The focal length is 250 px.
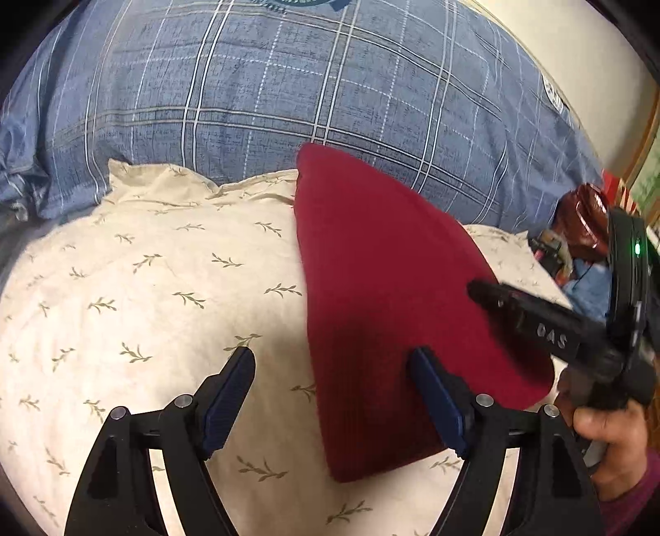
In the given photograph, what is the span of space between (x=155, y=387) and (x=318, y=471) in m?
0.103

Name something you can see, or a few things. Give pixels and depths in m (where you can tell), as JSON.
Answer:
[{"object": "cream pillow", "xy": [136, 313], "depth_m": 0.134}, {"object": "red glossy bag", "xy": [586, 223]}, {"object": "red garment", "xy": [392, 297], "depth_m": 0.148}, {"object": "blue plaid pillow", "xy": [289, 83], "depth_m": 0.219}]

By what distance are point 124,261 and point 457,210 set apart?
44.3cm

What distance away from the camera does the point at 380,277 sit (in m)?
0.155

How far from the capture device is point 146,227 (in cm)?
18.5

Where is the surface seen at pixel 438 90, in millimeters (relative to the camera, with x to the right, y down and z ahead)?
(148, -267, 259)

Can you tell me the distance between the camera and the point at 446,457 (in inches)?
4.87

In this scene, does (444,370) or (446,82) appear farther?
(446,82)

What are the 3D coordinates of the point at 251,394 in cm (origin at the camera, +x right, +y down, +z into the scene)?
(-4.6, 6.5, 12.8)

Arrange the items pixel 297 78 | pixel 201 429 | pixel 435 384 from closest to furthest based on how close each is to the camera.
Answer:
1. pixel 201 429
2. pixel 435 384
3. pixel 297 78

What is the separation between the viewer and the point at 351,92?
0.793 feet

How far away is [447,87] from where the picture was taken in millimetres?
257

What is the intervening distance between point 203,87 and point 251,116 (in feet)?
0.226

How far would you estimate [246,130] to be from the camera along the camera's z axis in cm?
23.4

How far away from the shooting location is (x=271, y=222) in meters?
0.232

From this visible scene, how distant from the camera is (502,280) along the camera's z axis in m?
0.287

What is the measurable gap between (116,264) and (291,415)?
179 millimetres

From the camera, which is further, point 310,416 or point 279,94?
point 279,94
